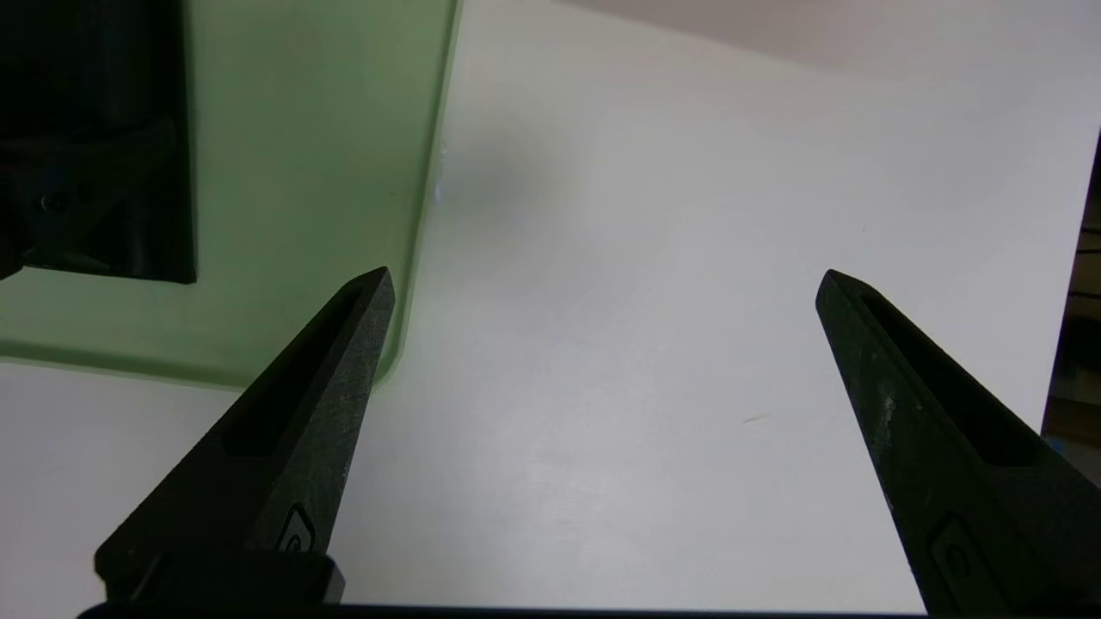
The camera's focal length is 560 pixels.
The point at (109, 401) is 0 mm above the table.
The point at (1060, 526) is 245 mm above the table.
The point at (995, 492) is 241 mm above the table.
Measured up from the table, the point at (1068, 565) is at 248 mm.
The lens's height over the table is 295 mm.
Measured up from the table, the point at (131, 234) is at 28 mm.
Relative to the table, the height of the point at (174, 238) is 19 mm.
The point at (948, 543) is 233 mm above the table.
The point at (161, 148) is 28 mm above the table.
